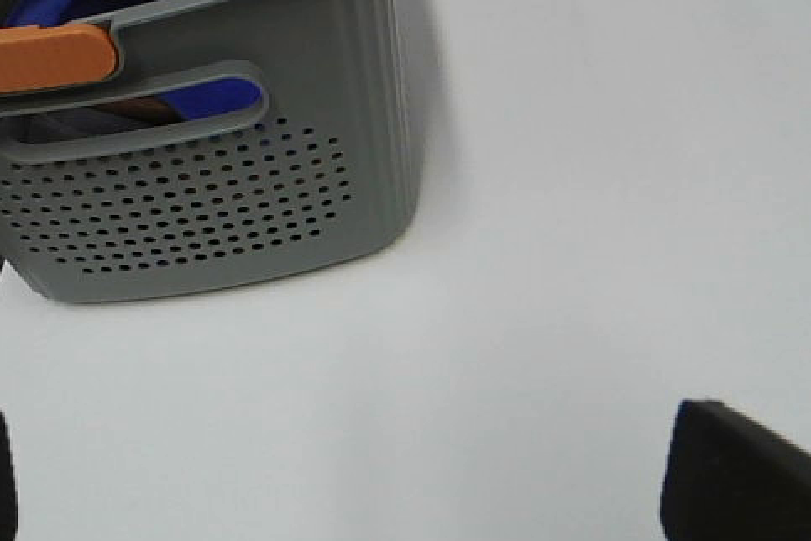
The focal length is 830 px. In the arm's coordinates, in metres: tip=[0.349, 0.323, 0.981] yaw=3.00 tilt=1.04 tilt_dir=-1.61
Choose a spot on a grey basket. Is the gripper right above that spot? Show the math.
Grey basket: at (227, 182)
Spot straight below the gripper: below the picture
Offset right in the picture ≈ -0.078 m
Offset up in the picture ≈ 0.217 m
Picture right, in the arm's axes = (cos(yaw), sin(yaw)) = (cos(3.00), sin(3.00)) = (-0.990, 0.141)
Picture up, in the arm's axes = (-sin(yaw), cos(yaw)) = (-0.141, -0.990)
Move = offset right × picture right + offset up × picture up = -0.078 × (-0.990, 0.141) + 0.217 × (-0.141, -0.990) = (0.047, -0.226) m
Goal = tip + move = (0.349, 0.323) + (0.047, -0.226) = (0.396, 0.097) m
Length of the move = √(0.047² + (-0.226)²) = 0.231 m
Lined up (within 0.02 m)? 0.231 ≥ 0.02, so no
